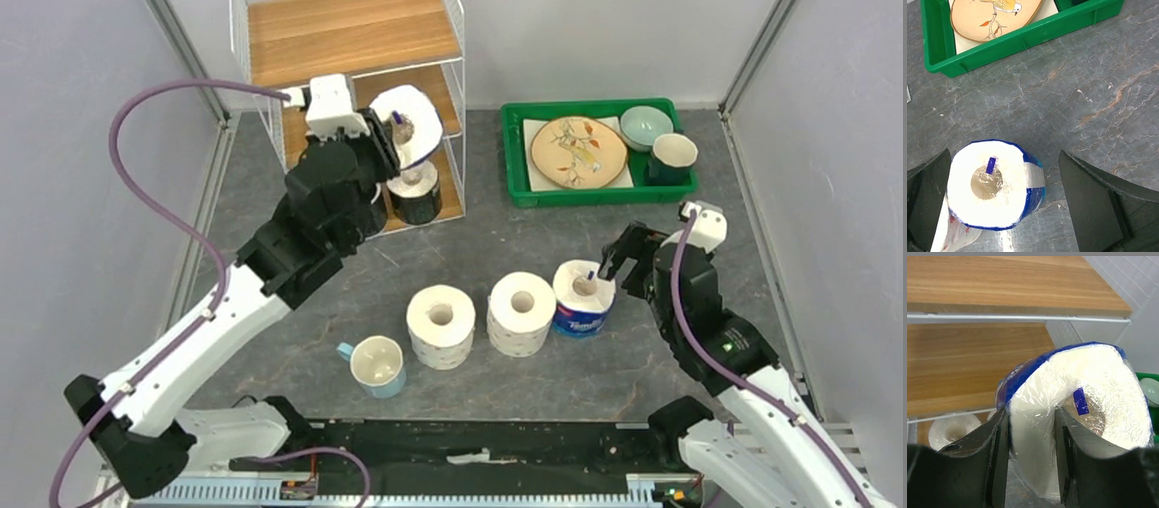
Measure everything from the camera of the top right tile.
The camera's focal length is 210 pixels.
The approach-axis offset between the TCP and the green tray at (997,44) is 248 millimetres.
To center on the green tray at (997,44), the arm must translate left.
